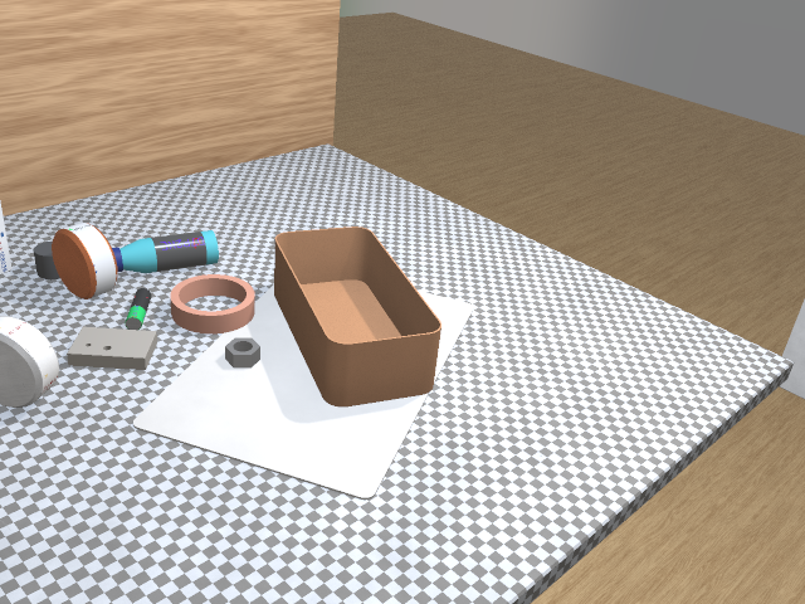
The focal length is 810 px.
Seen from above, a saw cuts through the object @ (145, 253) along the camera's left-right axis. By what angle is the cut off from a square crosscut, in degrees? Approximately 59 deg.
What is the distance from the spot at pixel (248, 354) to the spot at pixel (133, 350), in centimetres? Approximately 12 centimetres.
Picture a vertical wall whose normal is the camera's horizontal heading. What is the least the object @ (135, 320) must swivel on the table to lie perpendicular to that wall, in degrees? Approximately 9 deg.
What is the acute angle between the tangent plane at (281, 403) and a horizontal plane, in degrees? Approximately 0 deg.
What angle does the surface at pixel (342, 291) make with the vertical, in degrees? Approximately 90 deg.
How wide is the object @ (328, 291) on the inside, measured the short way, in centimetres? Approximately 12 centimetres.
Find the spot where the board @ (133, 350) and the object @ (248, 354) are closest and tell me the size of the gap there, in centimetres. Approximately 8 centimetres.
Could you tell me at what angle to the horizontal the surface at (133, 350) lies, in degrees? Approximately 1 deg.
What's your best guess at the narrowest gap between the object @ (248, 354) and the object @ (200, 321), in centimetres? Approximately 4 centimetres.
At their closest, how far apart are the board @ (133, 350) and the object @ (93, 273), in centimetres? Approximately 6 centimetres.
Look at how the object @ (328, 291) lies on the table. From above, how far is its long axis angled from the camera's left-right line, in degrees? Approximately 69 deg.
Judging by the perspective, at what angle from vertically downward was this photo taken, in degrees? Approximately 60 deg.
